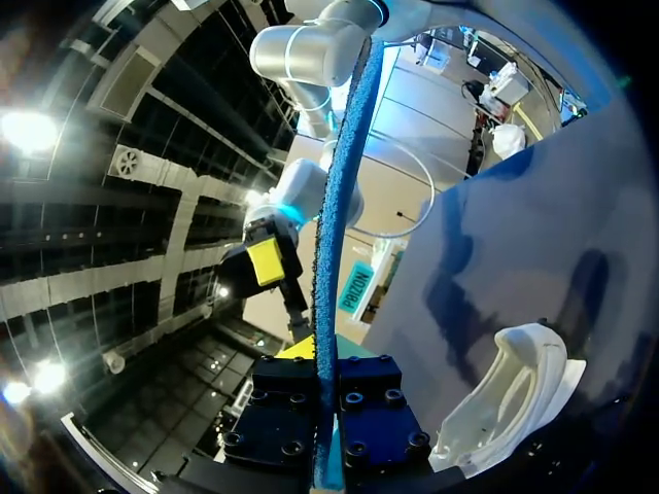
Prompt: The surface at <481, 110> is how far from the camera? Answer in a sentence.
Response: The distance from the camera to the surface at <481, 110> is 1.36 m.

Prompt: Estimate depth: the surface at <413, 134>. Answer in a sentence.
Response: The depth of the surface at <413, 134> is 1.94 m.

Prompt: How far do you reckon the surface at <222, 379> is from the surface at <312, 196>? Answer in a sentence.
Response: The surface at <222, 379> and the surface at <312, 196> are 7.42 m apart.

Prompt: I'd like the distance from the camera to the surface at <219, 308>. Answer in a sentence.
Response: The surface at <219, 308> has a depth from the camera of 7.15 m.

Prompt: Straight-line distance, the surface at <413, 134> to the surface at <219, 308>? Answer in a sentence.
Response: The surface at <219, 308> lies at a distance from the surface at <413, 134> of about 7.87 m.

